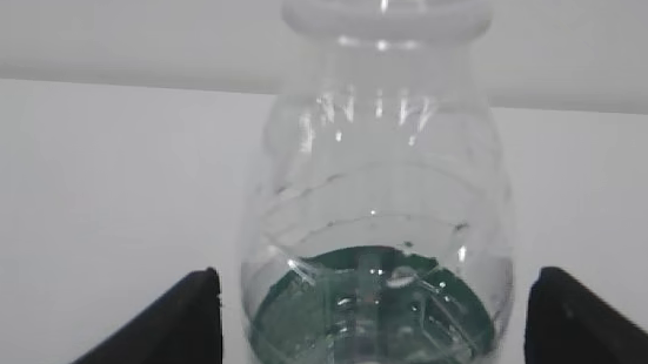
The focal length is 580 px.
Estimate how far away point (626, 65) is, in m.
0.427
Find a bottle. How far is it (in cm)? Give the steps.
Position in the image: (368, 215)
Edges: (255, 189), (508, 189)
Span in the image = 508 - 255 = 253 px
Real span: about 14.1 cm
Distance = focal length * real span / span in the image = 580 * 14.1 / 253 = 32.3 cm
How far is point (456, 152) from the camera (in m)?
0.357
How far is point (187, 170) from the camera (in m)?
0.332
